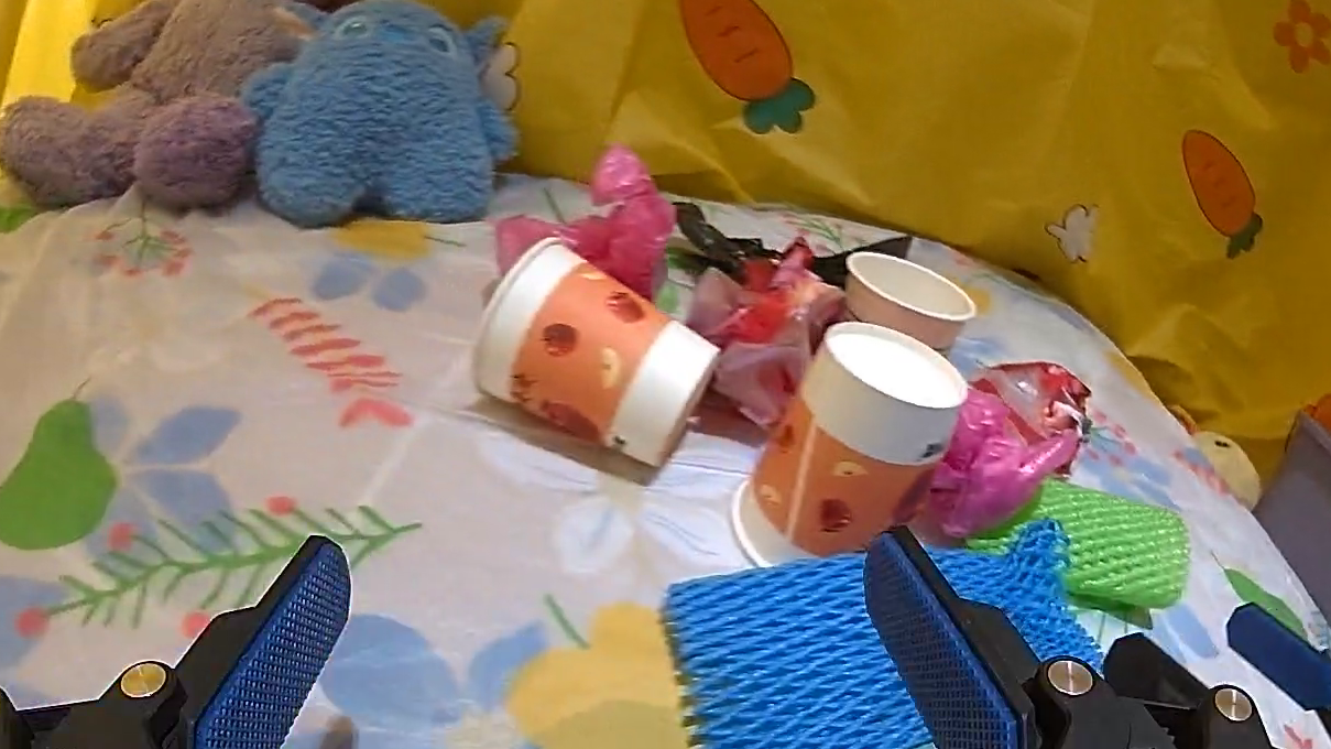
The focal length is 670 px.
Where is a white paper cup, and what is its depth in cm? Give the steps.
Position in the image: (569, 347)
Edge pixels: (489, 299), (694, 406)
Apparent size = √((694 − 489)² + (406 − 299)²) = 231 px
Physical size ≈ 8.6 cm
Distance = focal length × physical size / apparent size = 670 × 8.6 / 231 = 24.9 cm
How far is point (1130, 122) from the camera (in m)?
0.467
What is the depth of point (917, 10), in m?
0.457
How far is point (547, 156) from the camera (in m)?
0.510
